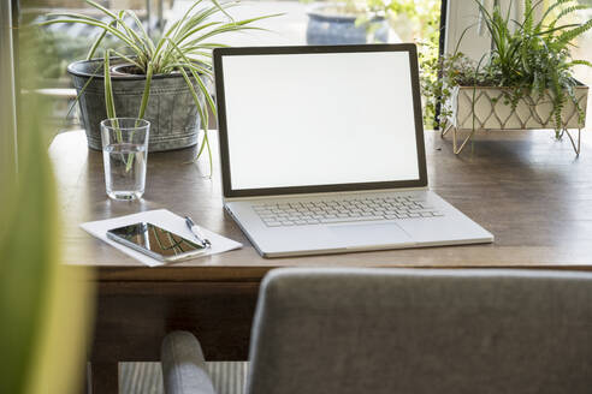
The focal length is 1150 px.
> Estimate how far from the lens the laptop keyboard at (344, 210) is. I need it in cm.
167.8 cm
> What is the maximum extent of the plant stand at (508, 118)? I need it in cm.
23.0 cm
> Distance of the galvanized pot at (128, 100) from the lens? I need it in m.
1.914 m
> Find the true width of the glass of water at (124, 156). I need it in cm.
6.7 cm
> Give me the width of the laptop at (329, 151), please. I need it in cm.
38.7 cm
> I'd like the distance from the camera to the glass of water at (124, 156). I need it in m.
1.730 m
